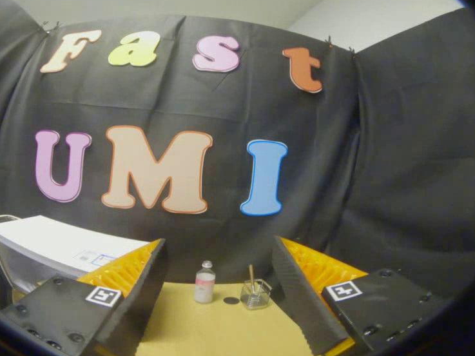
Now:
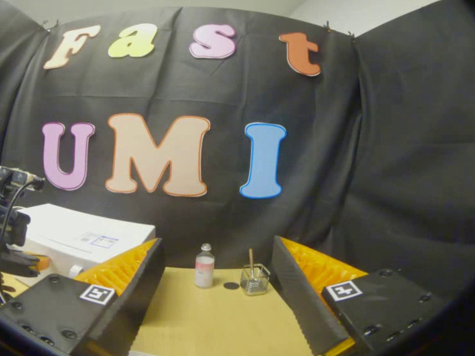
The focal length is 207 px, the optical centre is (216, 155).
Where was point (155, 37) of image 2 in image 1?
[158, 46]
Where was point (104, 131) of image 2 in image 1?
[101, 143]
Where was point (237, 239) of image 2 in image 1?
[237, 256]
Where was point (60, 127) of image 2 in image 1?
[54, 135]
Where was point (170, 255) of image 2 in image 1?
[168, 271]
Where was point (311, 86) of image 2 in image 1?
[313, 102]
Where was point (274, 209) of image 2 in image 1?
[274, 226]
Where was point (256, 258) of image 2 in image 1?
[256, 274]
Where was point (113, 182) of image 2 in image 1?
[110, 196]
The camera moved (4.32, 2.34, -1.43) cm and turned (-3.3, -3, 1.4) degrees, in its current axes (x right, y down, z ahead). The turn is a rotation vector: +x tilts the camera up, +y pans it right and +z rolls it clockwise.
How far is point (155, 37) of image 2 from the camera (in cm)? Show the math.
Same point in image 1: (158, 46)
Lens distortion: too large to triangulate
Depth ≈ 72.6 cm
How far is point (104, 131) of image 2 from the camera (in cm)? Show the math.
Same point in image 1: (101, 143)
Lens distortion: too large to triangulate
Depth ≈ 68.5 cm
